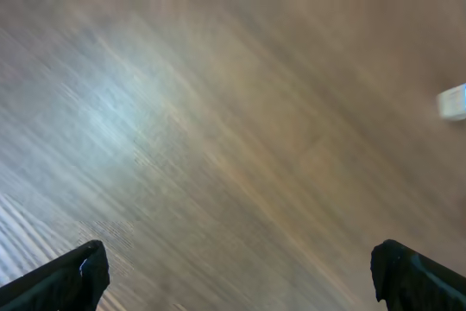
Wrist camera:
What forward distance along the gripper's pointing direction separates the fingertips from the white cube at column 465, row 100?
roughly 232 millimetres
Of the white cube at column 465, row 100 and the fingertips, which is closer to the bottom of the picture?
the fingertips
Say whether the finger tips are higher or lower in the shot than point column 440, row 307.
higher
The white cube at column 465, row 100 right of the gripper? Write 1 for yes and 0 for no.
1
